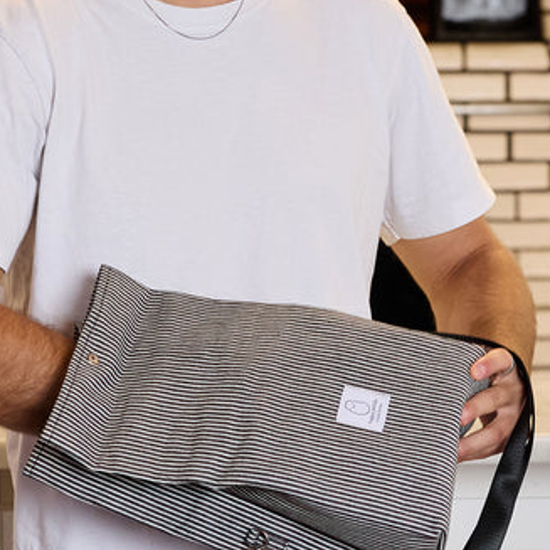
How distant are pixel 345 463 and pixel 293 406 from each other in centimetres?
7

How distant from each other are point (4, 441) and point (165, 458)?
2.76 feet

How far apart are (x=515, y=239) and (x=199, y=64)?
364cm

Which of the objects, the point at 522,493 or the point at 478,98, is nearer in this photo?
the point at 522,493

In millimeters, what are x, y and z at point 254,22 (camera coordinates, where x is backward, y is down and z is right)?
(-1645, -271, -22)

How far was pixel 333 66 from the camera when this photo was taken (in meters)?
1.68

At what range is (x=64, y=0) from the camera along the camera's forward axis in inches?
62.8

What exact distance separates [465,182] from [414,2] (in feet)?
12.7

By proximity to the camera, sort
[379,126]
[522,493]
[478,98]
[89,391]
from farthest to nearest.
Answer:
[478,98], [522,493], [379,126], [89,391]

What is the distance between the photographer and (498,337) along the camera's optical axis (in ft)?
5.50

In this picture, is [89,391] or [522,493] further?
[522,493]

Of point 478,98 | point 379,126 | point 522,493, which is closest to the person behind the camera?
point 379,126

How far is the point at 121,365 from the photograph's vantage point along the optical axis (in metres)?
1.45

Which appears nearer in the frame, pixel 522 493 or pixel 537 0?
pixel 522 493

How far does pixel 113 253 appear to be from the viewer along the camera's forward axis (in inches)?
61.6

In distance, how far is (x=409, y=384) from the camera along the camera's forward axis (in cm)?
146

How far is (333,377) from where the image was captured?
4.75ft

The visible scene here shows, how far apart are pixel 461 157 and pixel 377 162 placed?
134mm

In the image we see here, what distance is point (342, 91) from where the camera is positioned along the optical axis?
66.0 inches

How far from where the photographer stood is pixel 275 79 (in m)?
1.64

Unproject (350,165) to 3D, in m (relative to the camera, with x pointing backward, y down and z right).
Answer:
(-1.66, -0.12, 0.08)

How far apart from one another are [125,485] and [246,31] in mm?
515

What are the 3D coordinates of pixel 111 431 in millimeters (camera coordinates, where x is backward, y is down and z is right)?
(-1413, 144, -150)
